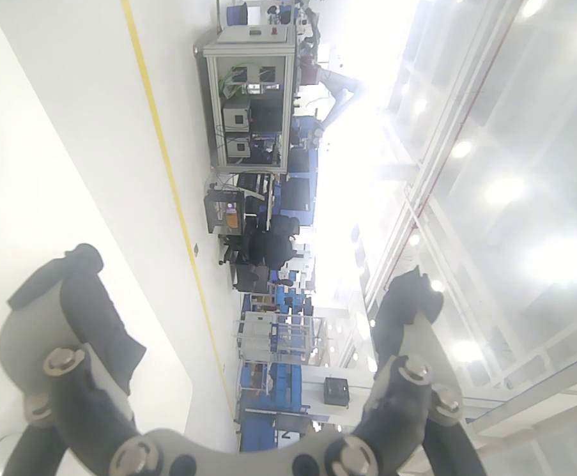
Please report the distance between the lens and the spot at pixel [518, 161].
A. 2.12 meters
B. 4.56 meters
C. 9.77 meters
D. 20.96 meters
Answer:
B
How far off is the spot at pixel [165, 309] from whoever took this picture?
A. 4.01 meters
B. 2.11 meters
Answer:
B
Could you estimate how far the spot at pixel [97, 84] is from the camera?
A. 5.79 meters
B. 2.75 meters
C. 1.30 meters
Answer:
C
Farther one, the spot at pixel [528, 308] or the spot at pixel [473, 280]?
A. the spot at pixel [473, 280]
B. the spot at pixel [528, 308]
Answer:
A
Taking 2 meters as the threshold, is the spot at pixel [574, 39] beyond it from the camera?
A. Yes
B. No
Answer:
A
